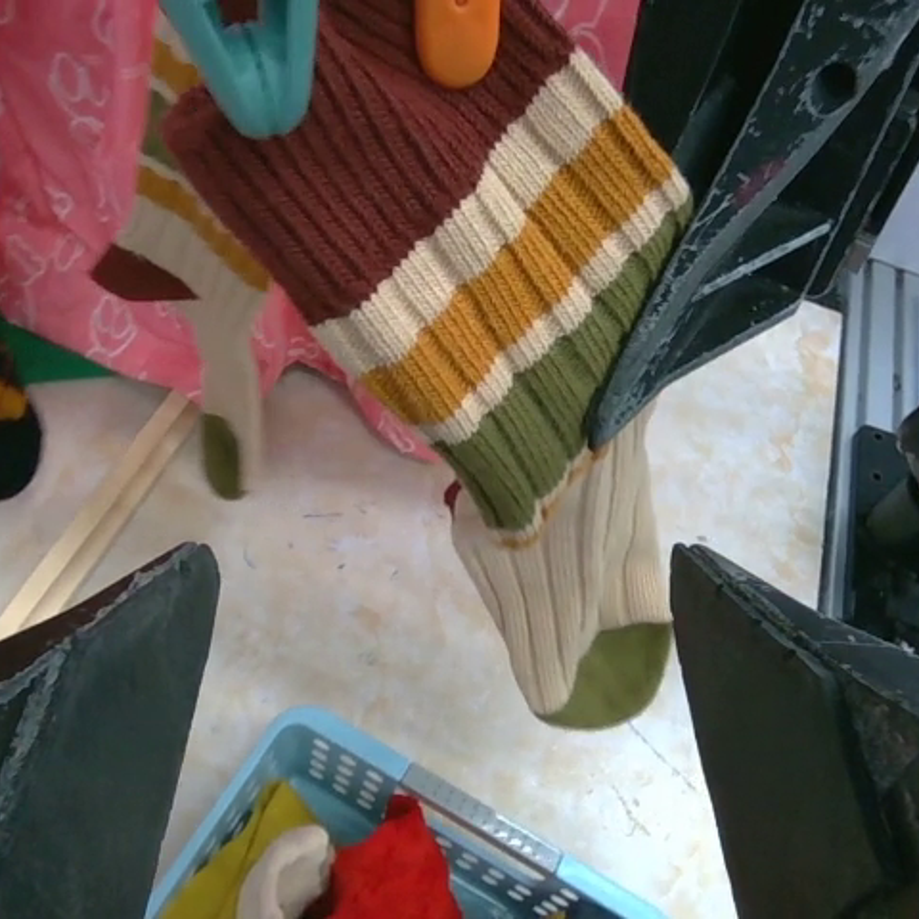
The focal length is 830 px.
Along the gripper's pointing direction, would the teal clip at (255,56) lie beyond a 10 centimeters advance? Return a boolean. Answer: false
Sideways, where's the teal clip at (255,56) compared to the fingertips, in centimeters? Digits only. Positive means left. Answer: 2.8
